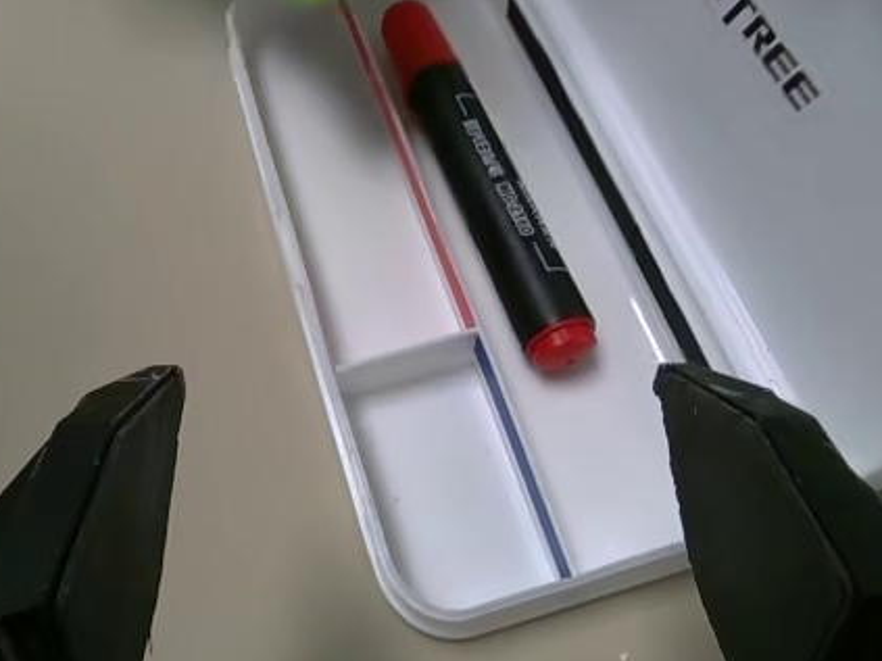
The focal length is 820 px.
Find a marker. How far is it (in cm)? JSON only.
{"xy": [551, 322], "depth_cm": 19.1}
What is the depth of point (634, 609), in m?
0.175
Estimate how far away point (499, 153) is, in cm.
21.6
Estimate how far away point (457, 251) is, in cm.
21.4
